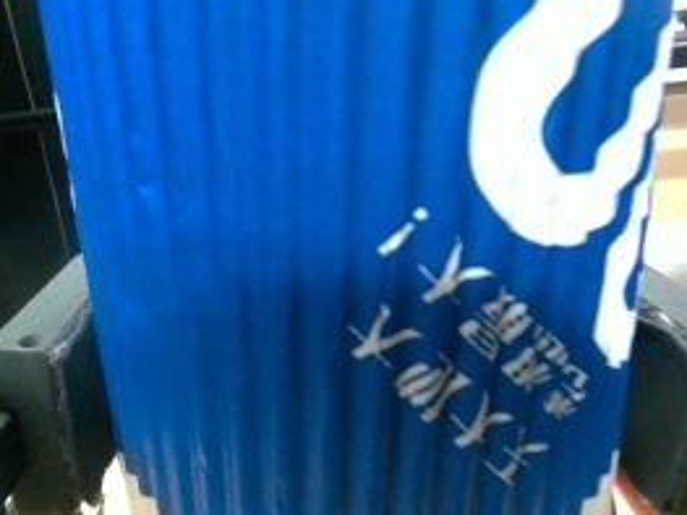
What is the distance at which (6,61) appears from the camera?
114.8 centimetres

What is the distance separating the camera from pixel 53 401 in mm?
64

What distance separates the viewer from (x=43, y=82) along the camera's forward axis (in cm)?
116.8

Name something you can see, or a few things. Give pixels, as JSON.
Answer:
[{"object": "paper cup", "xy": [338, 231]}]

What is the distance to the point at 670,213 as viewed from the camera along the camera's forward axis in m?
1.490

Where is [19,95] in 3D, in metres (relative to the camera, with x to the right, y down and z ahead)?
(-0.709, -0.355, 1.180)

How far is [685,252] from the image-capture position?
1.998 meters

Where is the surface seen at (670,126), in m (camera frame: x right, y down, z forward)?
(0.774, -0.312, 1.398)

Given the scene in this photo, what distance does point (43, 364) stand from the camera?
63 mm

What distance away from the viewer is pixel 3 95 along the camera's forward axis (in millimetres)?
1177

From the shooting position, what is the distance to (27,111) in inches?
46.88
